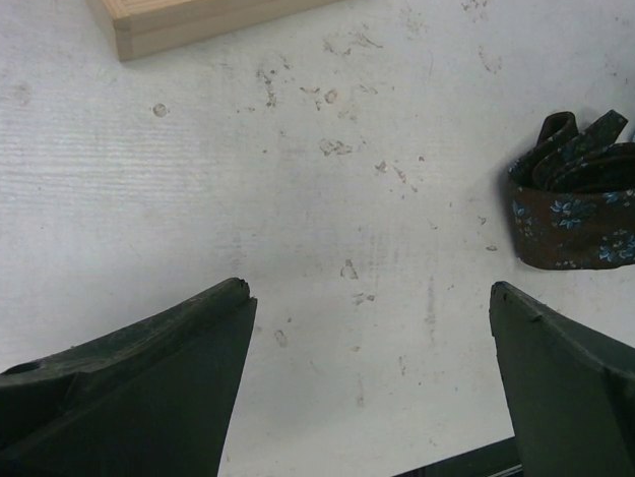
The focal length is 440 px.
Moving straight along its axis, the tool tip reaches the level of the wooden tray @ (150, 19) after eleven centimetres.
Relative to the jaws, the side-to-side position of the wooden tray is ten centimetres left.
